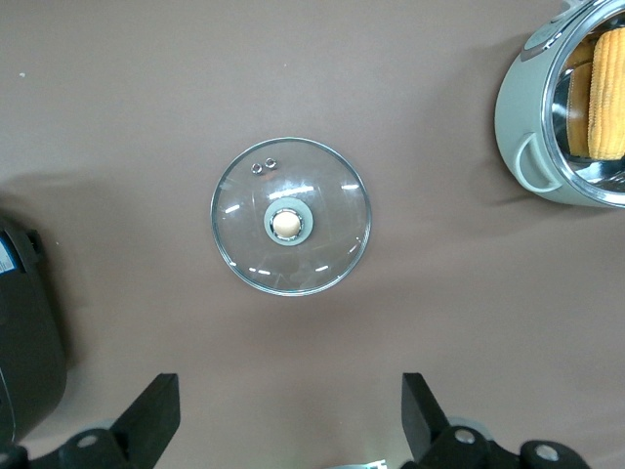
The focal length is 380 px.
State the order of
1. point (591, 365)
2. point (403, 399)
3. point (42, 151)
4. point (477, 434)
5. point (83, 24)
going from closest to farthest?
point (477, 434)
point (403, 399)
point (83, 24)
point (42, 151)
point (591, 365)

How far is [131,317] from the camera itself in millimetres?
604

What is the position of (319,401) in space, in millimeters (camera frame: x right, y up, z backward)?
(7, -270, -629)

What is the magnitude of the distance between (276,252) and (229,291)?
0.099 m

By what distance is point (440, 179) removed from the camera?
0.559 meters

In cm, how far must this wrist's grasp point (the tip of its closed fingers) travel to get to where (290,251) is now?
42.0

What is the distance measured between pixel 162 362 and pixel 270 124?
418 millimetres

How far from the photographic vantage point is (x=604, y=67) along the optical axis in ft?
1.464

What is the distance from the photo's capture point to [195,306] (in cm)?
59.9

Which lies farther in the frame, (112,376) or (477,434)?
(112,376)

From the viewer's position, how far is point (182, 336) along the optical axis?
23.99 inches

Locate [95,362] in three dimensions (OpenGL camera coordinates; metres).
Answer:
(-0.364, -0.203, -0.619)

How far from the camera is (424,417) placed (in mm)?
118

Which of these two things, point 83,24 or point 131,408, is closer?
point 131,408

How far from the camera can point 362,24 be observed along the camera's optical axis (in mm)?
518

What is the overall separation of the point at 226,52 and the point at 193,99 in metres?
0.079

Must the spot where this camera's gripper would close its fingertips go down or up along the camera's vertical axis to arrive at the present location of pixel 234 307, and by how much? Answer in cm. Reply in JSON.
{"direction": "down", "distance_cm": 4.6}

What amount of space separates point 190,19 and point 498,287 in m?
0.600

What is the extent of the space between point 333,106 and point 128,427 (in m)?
0.499

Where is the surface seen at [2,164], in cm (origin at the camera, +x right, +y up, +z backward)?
(-46.6, 11.0, -55.9)

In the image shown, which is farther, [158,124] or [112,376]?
[112,376]

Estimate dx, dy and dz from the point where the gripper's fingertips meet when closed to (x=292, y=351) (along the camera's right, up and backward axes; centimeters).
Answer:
(-2.7, -12.0, -44.8)

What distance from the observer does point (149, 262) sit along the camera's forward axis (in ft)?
1.923

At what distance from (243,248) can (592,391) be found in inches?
24.29

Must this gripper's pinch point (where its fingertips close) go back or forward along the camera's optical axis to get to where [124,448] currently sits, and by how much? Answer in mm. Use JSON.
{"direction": "back", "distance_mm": 54}

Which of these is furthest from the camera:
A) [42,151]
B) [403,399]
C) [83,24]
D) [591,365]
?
[591,365]

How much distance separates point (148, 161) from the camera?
0.556 meters
